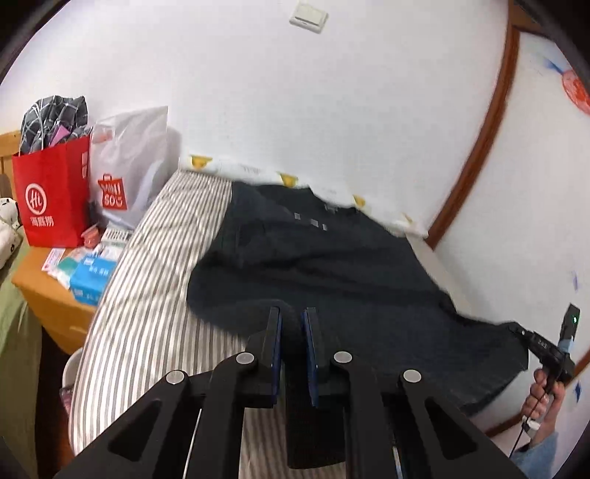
distance between the striped bed @ (155,295) and pixel (367,234) ... 476mm
more remote of pixel (464,155) and the striped bed @ (155,295) ... pixel (464,155)
how much farther pixel (353,120) is than pixel (158,105) ... 112mm
nearer to lens (pixel (367,234) / pixel (450,217)) ... pixel (367,234)
d(pixel (203,125), pixel (158,105)) ... 146mm
depth at pixel (203,125) ... 498mm
distance from pixel (450,217) to pixel (364,227) ... 524mm
range pixel (464,155) to pixel (353,120) ... 494mm
